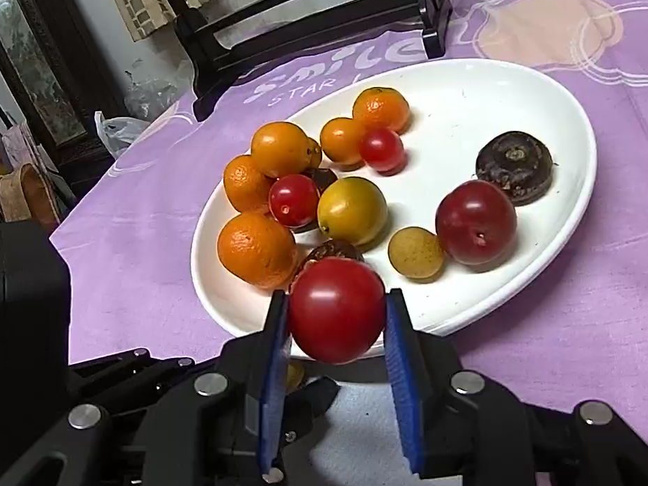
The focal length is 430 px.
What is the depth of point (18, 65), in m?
1.400
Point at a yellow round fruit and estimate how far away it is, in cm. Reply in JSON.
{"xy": [351, 206], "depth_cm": 22.7}
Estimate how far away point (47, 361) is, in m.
0.078
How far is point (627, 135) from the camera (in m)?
0.222
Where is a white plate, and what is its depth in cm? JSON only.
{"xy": [463, 102], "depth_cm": 31.3}
